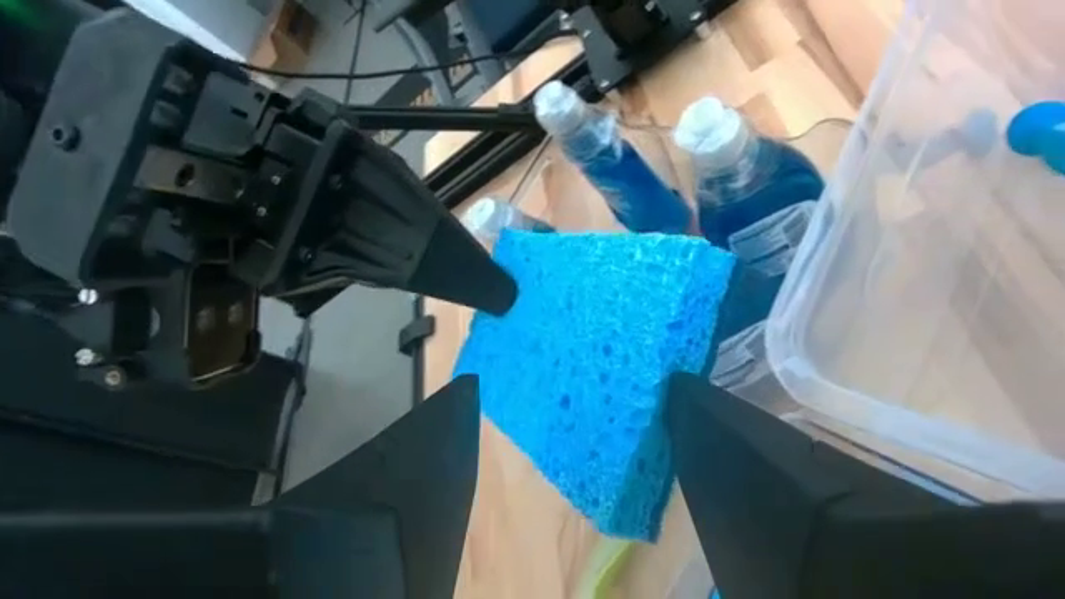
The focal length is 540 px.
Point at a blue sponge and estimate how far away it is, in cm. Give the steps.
Position in the image: (604, 326)
Edges: (549, 477), (618, 236)
Size in pixels = sqrt((618 - 549)^2 + (477 - 236)^2) = 251 px
Physical size: about 6.9 cm
Distance from the camera = focal length * physical size / size in pixels = 540 * 6.9 / 251 = 14.8 cm
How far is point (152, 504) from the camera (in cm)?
205.4
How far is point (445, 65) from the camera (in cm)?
147.3
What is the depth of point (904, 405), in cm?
30.8
